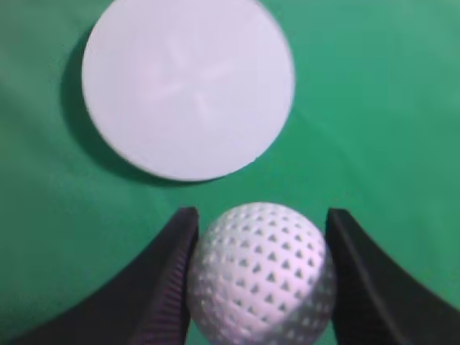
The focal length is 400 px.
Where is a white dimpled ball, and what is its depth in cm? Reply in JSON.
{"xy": [261, 274], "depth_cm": 9.0}
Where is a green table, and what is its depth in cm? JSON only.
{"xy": [404, 100], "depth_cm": 24.1}
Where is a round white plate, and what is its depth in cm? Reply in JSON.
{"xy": [188, 75], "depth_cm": 23.3}
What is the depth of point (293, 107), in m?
0.242
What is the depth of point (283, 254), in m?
0.093
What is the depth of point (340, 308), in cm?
9.6
